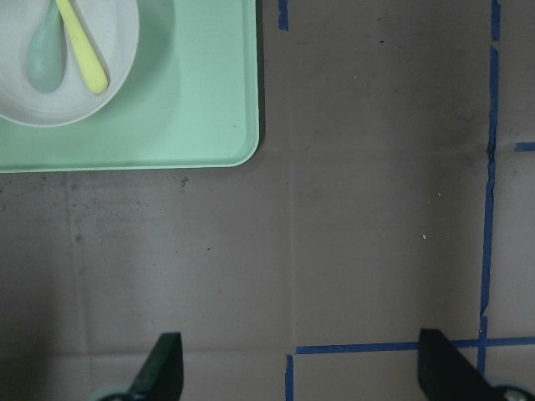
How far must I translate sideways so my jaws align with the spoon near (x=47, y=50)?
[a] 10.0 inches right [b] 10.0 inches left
b
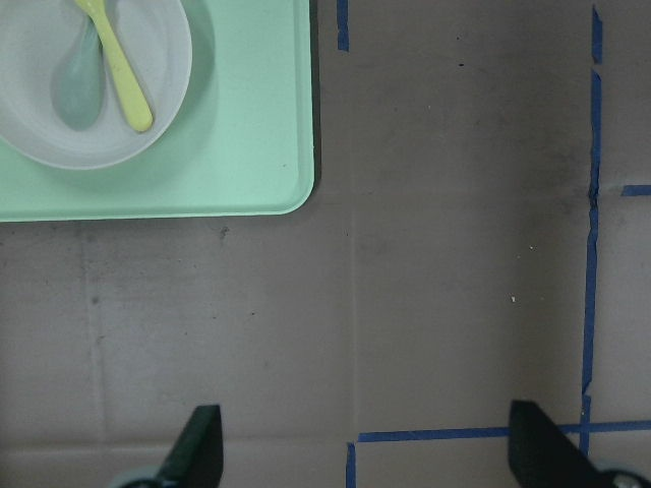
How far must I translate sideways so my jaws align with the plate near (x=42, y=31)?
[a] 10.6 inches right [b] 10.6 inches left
b
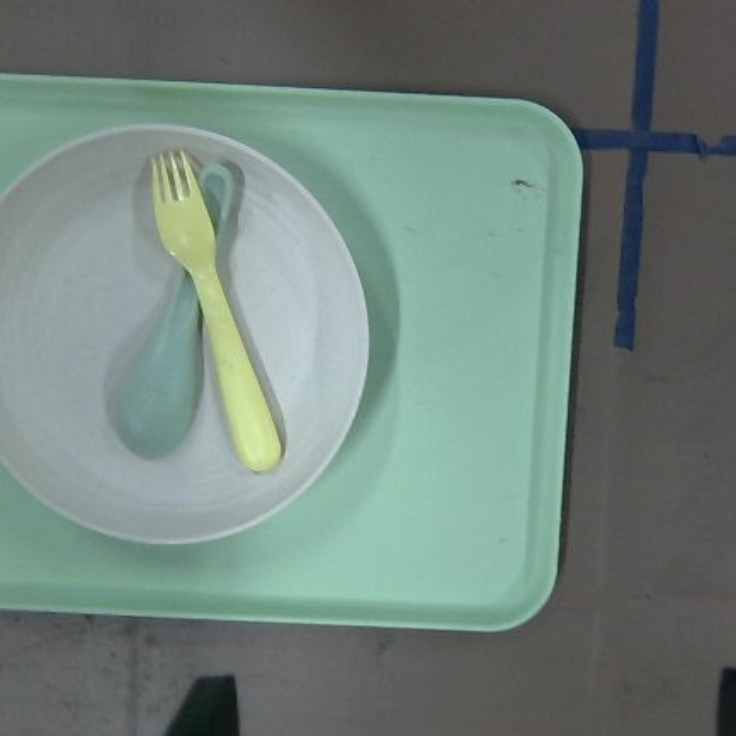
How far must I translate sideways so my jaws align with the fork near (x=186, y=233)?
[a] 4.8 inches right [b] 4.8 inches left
b
